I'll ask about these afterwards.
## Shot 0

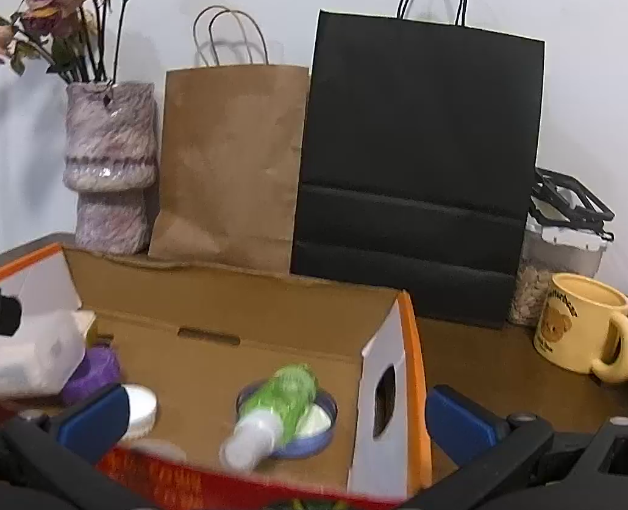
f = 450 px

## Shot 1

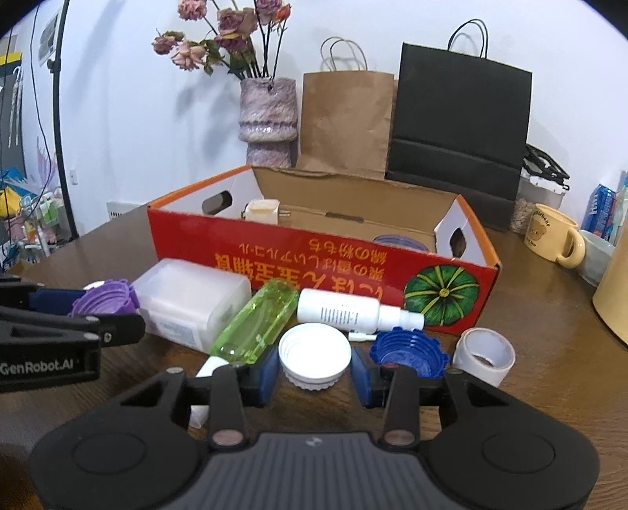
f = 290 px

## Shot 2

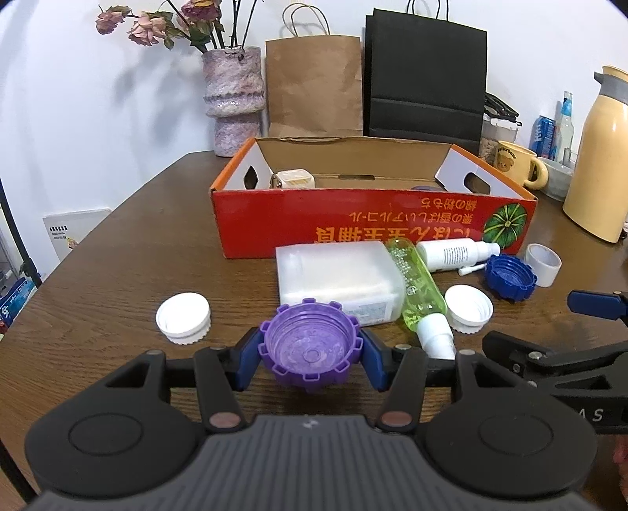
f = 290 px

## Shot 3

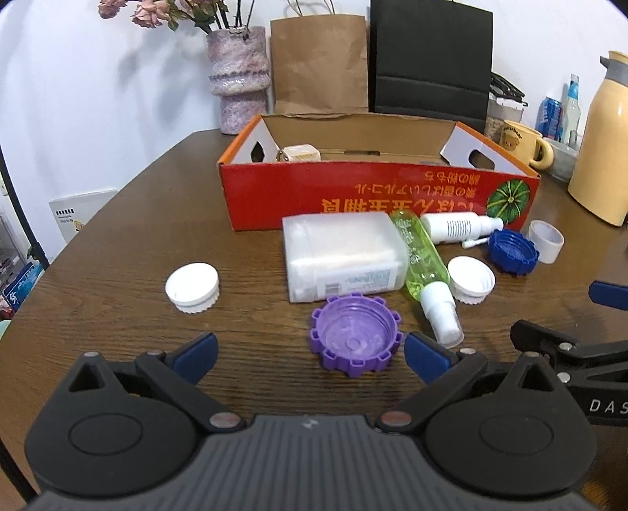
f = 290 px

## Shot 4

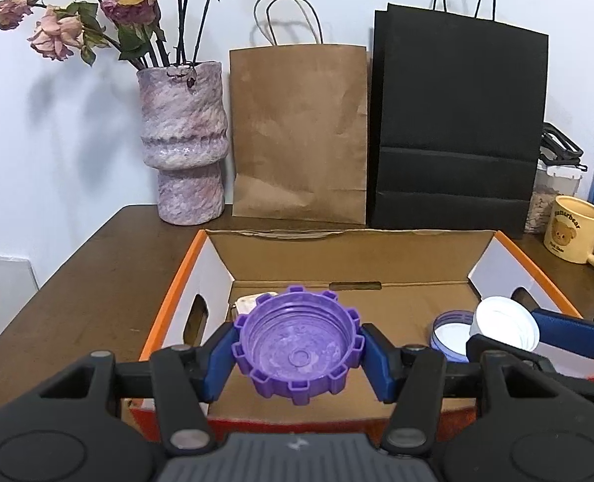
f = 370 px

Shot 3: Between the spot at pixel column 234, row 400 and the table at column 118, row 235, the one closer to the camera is the spot at pixel column 234, row 400.
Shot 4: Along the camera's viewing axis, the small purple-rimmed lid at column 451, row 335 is 327 millimetres out.
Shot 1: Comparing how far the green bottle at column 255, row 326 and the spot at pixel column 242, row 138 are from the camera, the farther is the spot at pixel column 242, row 138.
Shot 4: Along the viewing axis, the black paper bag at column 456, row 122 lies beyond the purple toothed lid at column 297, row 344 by 313 millimetres.
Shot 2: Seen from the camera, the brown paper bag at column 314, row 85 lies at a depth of 539 millimetres.
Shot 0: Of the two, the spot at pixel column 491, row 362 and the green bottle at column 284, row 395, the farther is the spot at pixel column 491, row 362.
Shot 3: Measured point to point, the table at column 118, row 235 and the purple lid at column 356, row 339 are 296 millimetres apart.
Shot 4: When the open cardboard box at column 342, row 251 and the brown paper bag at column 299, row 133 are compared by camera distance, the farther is the brown paper bag.
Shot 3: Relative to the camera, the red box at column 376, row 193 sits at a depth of 254 millimetres.
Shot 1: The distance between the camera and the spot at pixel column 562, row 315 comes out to 258 millimetres.
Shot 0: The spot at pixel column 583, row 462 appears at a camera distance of 66 millimetres.
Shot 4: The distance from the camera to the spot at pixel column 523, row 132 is 452 millimetres.
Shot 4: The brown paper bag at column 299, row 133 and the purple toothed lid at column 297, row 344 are 429 millimetres apart.
